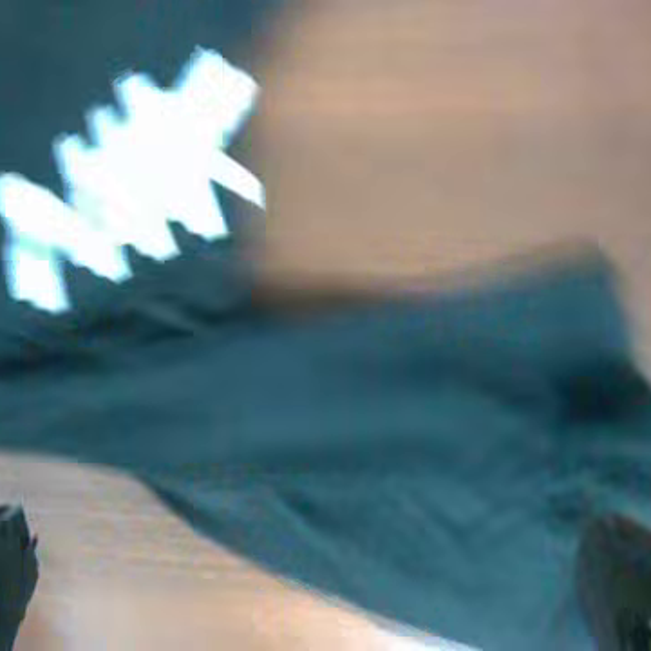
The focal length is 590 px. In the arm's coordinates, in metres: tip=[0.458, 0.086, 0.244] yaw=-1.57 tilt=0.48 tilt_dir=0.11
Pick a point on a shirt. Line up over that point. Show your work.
Shirt: pixel (362, 451)
Going straight down, the gripper lands at: (330, 401)
Offset right in the image ≈ 0.019 m
Offset up in the image ≈ -0.029 m
Image right, in the arm's axes = (cos(yaw), sin(yaw)) = (cos(-1.57), sin(-1.57)) = (0.001, -1.000)
Image up, in the arm's axes = (-sin(yaw), cos(yaw)) = (1.000, 0.001)
Move = offset right × image right + offset up × image up = 0.019 × (0.001, -1.000) + (-0.029) × (1.000, 0.001) = (-0.029, -0.019) m
New position = tip + move = (0.458, 0.086) + (-0.029, -0.019) = (0.429, 0.067) m
Length of the move = √((-0.029)² + (-0.019)²) = 0.035 m
Already lined up (within 0.02 m)? 0.035 ≥ 0.02, so no
